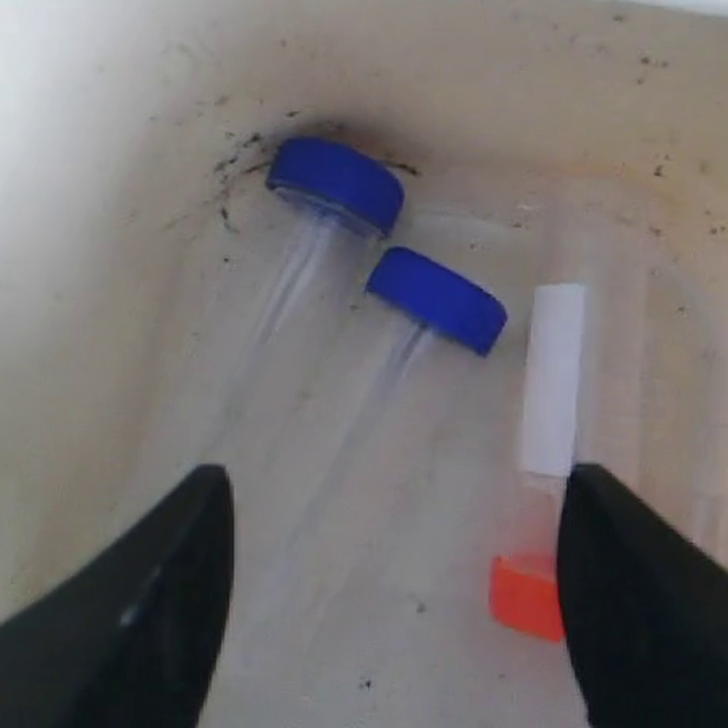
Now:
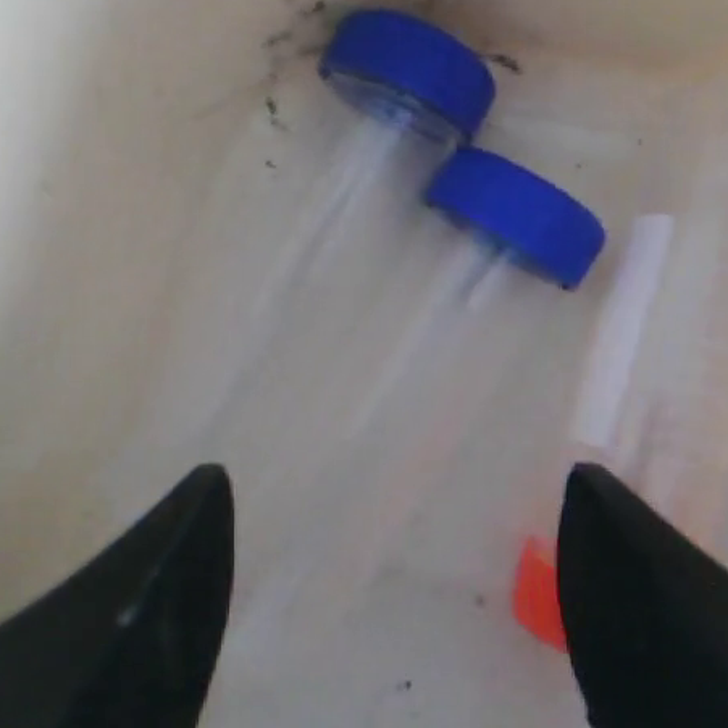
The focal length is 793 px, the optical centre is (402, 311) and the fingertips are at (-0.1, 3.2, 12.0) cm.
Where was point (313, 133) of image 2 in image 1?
[260, 233]
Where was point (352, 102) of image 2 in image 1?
[291, 209]
